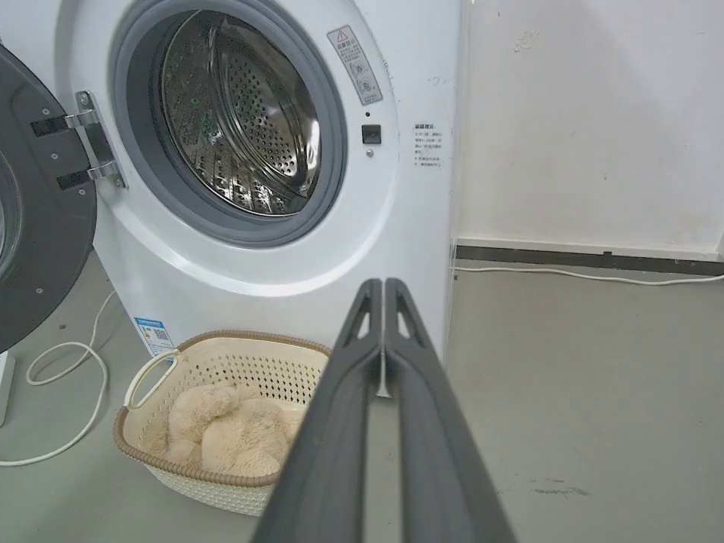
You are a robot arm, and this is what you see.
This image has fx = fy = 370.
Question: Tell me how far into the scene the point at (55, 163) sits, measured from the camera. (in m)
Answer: 0.497 m

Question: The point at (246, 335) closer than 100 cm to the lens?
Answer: yes

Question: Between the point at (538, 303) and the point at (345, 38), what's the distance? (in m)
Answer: 0.748 m

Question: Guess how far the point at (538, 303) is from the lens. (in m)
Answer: 0.891 m

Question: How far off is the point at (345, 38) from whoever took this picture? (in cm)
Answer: 38.5 cm

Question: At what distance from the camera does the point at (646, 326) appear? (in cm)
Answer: 78.3 cm

